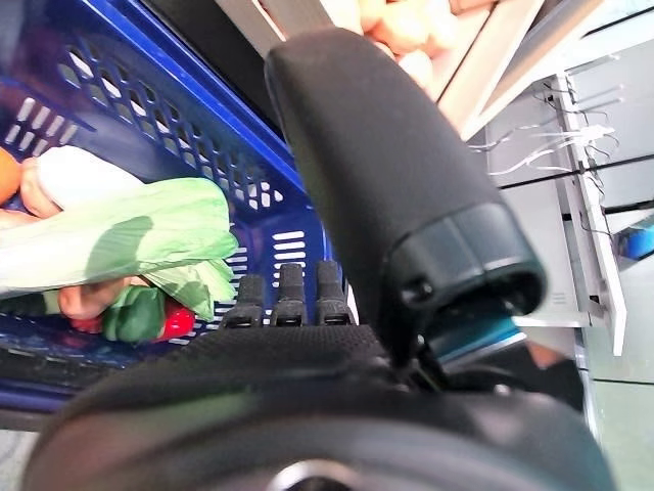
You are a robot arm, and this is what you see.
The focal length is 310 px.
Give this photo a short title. Robot hand beside a basket of vegetables
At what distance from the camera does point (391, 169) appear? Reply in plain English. The camera sees point (391, 169) at a depth of 5.7 centimetres.
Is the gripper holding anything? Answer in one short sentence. No, the gripper doesn't appear to be holding anything.
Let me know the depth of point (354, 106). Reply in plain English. Point (354, 106) appears at a camera distance of 6.5 centimetres.
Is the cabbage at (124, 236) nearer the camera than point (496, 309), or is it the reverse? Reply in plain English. From the camera's viewpoint, the closer of the cabbage at (124, 236) and point (496, 309) is point (496, 309).
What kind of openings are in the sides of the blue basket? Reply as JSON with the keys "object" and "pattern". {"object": "blue basket", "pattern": "rows of slotted holes"}
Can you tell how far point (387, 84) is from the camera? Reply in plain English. Point (387, 84) lies at roughly 6.7 centimetres from the camera.
